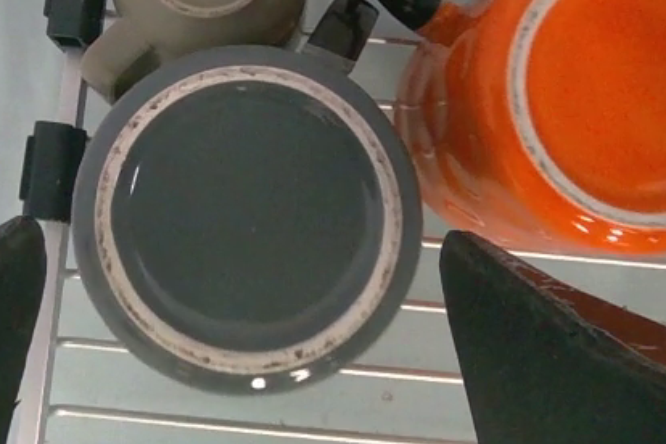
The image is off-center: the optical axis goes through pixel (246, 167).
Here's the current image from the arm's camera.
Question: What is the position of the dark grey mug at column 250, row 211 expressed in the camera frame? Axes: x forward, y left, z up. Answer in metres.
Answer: [0.160, -0.001, -0.010]

